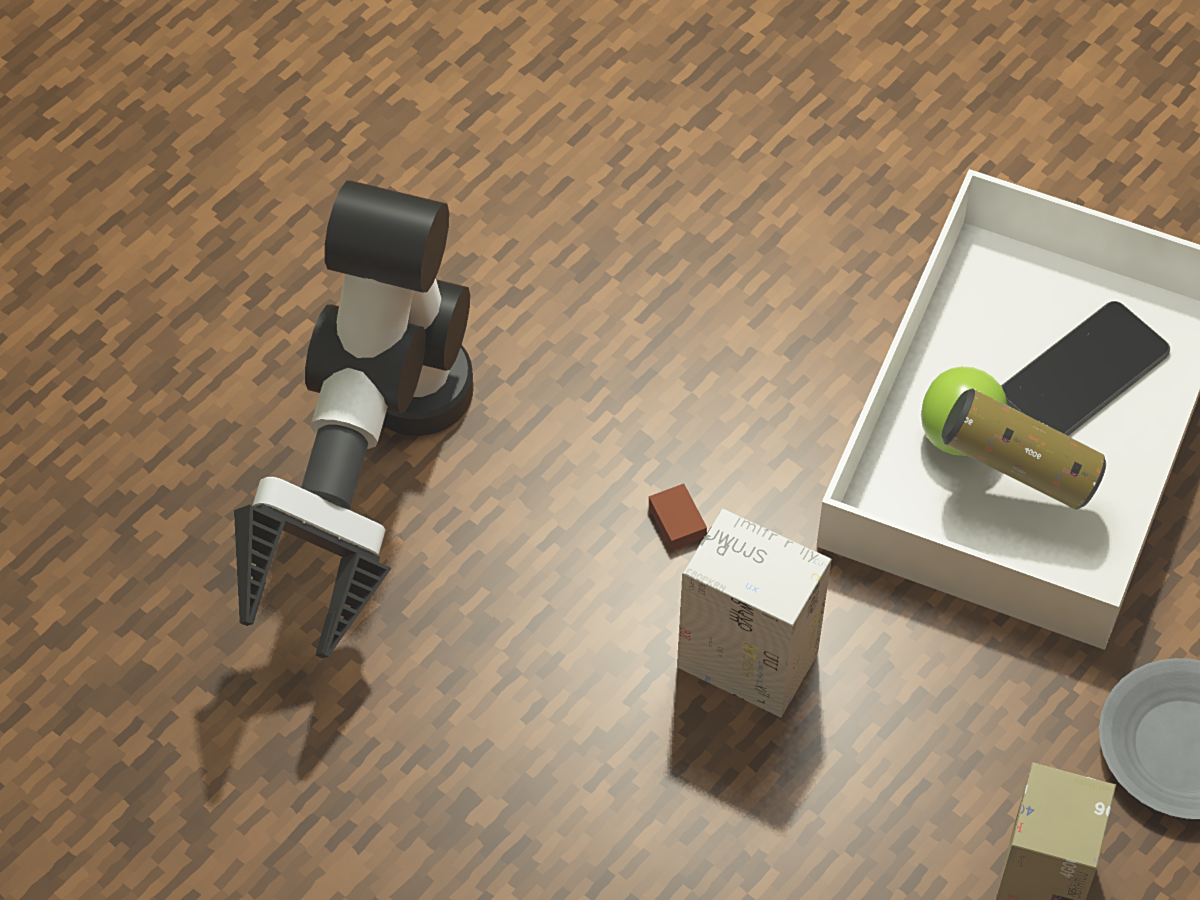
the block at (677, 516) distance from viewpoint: 2.5 meters
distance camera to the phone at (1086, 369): 2.6 meters
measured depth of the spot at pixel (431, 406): 2.6 meters
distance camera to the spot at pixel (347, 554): 2.4 meters
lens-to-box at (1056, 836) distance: 2.3 meters
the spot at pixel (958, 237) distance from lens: 2.7 meters
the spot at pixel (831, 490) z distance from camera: 2.5 meters
